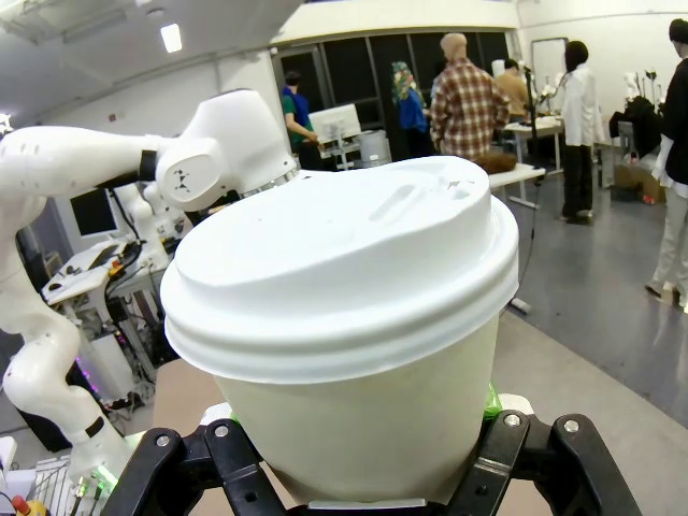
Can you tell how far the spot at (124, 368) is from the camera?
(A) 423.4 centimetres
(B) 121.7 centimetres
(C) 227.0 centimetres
(C) 227.0 centimetres
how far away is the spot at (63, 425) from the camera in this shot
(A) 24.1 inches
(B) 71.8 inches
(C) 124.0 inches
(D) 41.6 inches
(A) 24.1 inches
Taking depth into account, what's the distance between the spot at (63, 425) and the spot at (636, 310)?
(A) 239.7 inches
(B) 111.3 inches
(B) 111.3 inches
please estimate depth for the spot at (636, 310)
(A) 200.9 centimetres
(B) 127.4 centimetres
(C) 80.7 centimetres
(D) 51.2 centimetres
(A) 200.9 centimetres
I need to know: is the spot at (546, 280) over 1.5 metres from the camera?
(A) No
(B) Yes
(B) Yes
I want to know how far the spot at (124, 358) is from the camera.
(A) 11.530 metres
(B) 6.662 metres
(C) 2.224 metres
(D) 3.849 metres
(C) 2.224 metres
